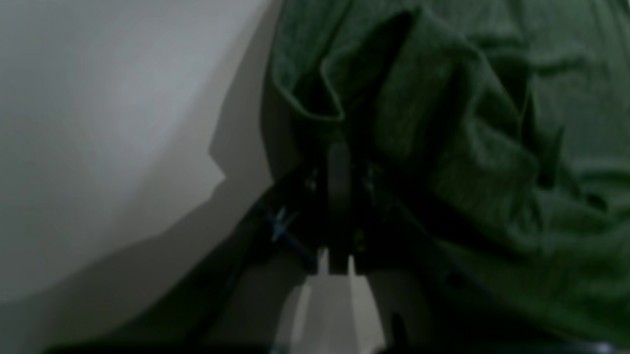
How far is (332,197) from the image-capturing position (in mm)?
96

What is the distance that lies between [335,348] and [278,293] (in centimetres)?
4.5

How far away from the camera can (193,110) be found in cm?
10.3

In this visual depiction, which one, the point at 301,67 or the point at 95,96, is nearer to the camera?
the point at 95,96

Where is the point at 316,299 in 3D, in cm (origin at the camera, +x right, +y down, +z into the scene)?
(0.1, 4.5, 11.1)

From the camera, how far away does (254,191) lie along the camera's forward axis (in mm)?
108

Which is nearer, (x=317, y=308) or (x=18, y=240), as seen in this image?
(x=18, y=240)

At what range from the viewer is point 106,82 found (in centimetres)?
9.5

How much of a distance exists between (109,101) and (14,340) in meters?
0.066

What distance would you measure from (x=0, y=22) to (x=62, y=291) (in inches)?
2.96

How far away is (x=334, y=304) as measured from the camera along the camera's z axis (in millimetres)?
113

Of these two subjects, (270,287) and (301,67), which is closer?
(270,287)

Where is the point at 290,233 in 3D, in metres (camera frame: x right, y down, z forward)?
(-0.006, 0.015, 0.082)

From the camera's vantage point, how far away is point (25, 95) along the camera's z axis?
3.39 inches

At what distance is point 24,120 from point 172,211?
0.144 ft

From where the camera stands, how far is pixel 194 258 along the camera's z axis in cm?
9.5

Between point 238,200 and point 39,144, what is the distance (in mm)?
55

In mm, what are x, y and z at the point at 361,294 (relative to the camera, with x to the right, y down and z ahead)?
(18, 46, 119)

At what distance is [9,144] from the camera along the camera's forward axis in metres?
0.083

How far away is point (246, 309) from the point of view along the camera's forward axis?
0.066 metres
